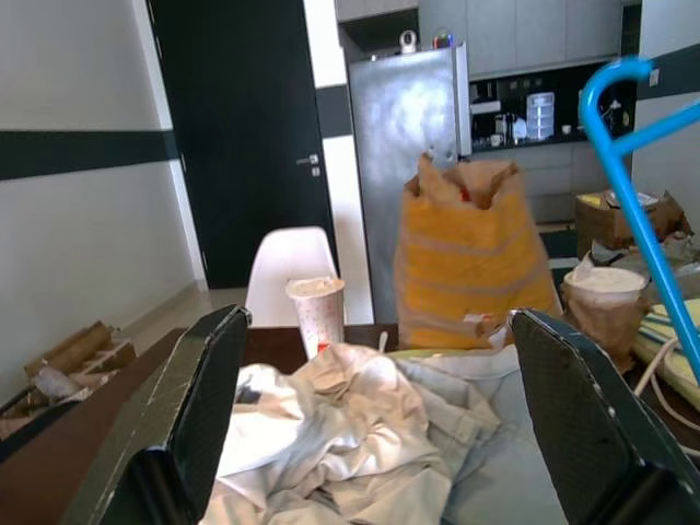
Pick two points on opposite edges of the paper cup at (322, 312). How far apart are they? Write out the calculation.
Physical span ≈ 6.6 cm
Opposite edges: (299, 320), (342, 306)
Span in the image = √((342 - 299)² + (320 - 306)²) = 45 px
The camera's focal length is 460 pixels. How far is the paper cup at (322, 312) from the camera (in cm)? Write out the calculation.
Distance = focal length · physical span / span in the image = 460 · 6.6 / 45 = 67.5 cm
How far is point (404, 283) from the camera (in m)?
0.48
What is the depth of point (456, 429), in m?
0.39
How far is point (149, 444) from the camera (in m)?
0.07
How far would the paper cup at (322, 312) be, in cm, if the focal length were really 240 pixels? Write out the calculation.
Distance = focal length · physical span / span in the image = 240 · 6.6 / 45 = 35.2 cm
